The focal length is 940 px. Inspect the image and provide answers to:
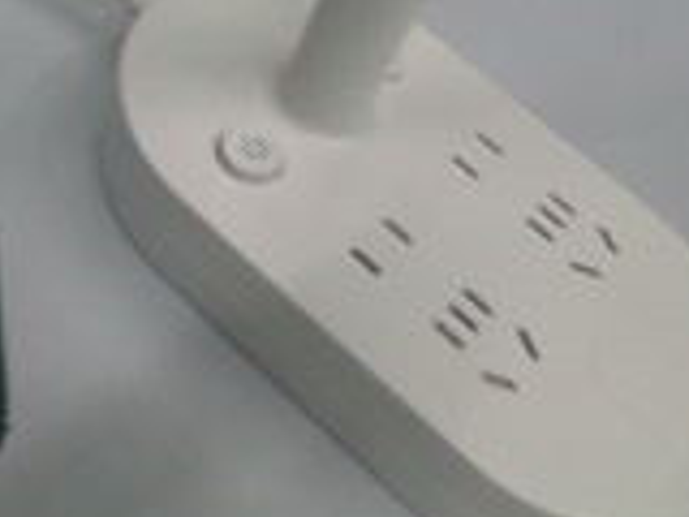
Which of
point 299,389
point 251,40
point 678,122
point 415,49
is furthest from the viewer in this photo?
point 678,122

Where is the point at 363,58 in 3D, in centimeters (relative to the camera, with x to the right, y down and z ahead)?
(0.4, -4.5, 20.8)

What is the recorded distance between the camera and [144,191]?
21.2 cm

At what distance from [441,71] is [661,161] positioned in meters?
0.101

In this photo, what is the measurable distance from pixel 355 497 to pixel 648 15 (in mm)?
239

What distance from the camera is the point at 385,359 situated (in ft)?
0.650

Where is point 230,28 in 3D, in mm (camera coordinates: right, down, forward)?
(-29, -59, 236)

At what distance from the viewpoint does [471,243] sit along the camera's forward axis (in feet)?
0.734

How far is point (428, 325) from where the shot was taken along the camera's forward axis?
20.6 cm

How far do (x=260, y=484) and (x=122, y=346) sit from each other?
0.142 feet

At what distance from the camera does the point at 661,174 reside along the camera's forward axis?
31.1 centimetres

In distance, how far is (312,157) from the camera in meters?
0.221

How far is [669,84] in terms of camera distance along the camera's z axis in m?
0.342

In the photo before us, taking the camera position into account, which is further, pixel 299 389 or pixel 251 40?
pixel 251 40

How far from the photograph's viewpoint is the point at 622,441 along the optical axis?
207mm

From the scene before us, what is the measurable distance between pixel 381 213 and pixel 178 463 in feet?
0.237

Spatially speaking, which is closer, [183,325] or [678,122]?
[183,325]

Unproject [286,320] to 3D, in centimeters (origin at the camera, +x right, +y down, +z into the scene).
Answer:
(-1.3, 1.3, 20.3)

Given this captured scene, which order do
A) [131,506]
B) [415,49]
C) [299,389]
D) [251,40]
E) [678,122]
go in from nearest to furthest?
[131,506], [299,389], [251,40], [415,49], [678,122]

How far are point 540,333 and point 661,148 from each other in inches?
5.20

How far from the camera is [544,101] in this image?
0.313m

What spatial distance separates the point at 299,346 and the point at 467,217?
0.178 feet

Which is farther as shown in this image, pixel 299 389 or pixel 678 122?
pixel 678 122
